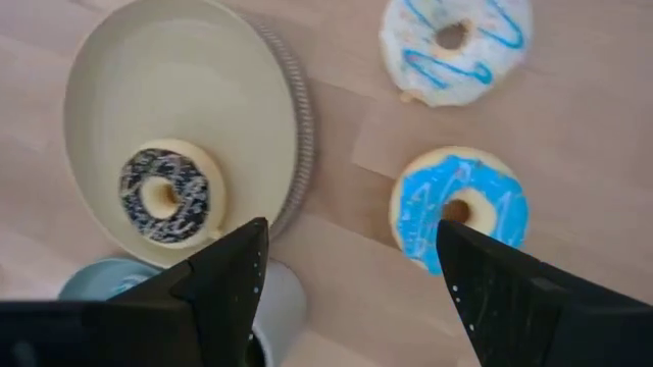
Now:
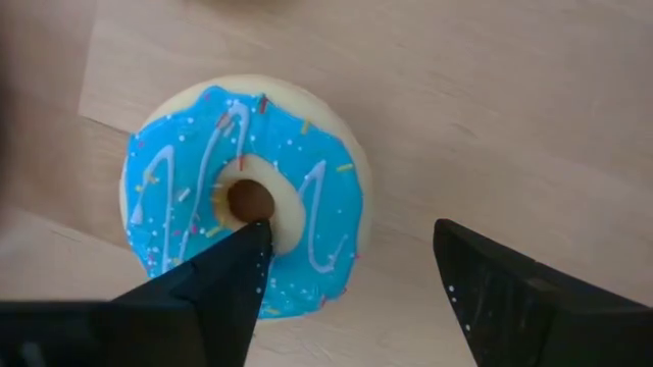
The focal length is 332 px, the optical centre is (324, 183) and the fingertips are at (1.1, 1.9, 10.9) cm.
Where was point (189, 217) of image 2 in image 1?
[433, 217]
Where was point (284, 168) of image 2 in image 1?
[487, 195]
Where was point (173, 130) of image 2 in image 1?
[430, 176]
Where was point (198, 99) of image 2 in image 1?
[442, 161]
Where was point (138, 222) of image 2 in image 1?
[407, 219]
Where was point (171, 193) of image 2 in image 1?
[426, 206]
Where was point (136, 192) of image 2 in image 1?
[407, 204]
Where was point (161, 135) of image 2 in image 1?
[423, 177]
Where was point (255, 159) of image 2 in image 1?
[472, 190]
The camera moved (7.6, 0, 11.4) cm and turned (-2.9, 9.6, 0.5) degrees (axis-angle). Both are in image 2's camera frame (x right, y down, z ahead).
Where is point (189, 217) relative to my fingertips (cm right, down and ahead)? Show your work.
In image 1: (433, 217)
Lens distortion: small
Without the rotation = (433, 217) rotated by (2.9, -9.6, -0.5) degrees = (374, 198)
Shift in x = 374 − 189 = 185 px
Pixels from centre = 374 − 324 = 50 px
Depth = (focal length × move right − pixels from centre × move ahead) ÷ shift = (332 × 7.6 − 50 × 11.4) ÷ 185 = (2523.2 − 570) ÷ 185 = 1953.2 ÷ 185 = 10.6 cm
Right of the camera = (x − centre x) × depth ÷ focal length = (189 − 324) × 10.6 ÷ 332 = -4.3 cm
Down from the camera = (y − centre y) × depth ÷ focal length = (217 − 183) × 10.6 ÷ 332 = 1.1 cm
Offset = (right, down, depth) − fingertips = (-4.3, 1.1, 10.6) − (1.1, 1.9, 10.9) = (-5.4, -0.8, -0.3) cm
Between the fingers? no
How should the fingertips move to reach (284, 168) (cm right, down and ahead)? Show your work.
In image 1: (487, 195)
Lens distortion: small
Without the rotation = (487, 195) rotated by (2.9, -9.6, -0.5) degrees = (423, 177)
Shift in x = 423 − 284 = 139 px
Pixels from centre = 423 − 324 = 99 px
Depth = (focal length × move right − pixels from centre × move ahead) ÷ shift = (332 × 7.6 − 99 × 11.4) ÷ 139 = (2523.2 − 1128.6) ÷ 139 = 1394.6 ÷ 139 = 10.0 cm
Right of the camera = (x − centre x) × depth ÷ focal length = (284 − 324) × 10.0 ÷ 332 = -1.2 cm
Down from the camera = (y − centre y) × depth ÷ focal length = (168 − 183) × 10.0 ÷ 332 = -0.5 cm
Offset = (right, down, depth) − fingertips = (-1.2, -0.5, 10.0) − (1.1, 1.9, 10.9) = (-2.3, -2.4, -0.9) cm
Between the fingers? no
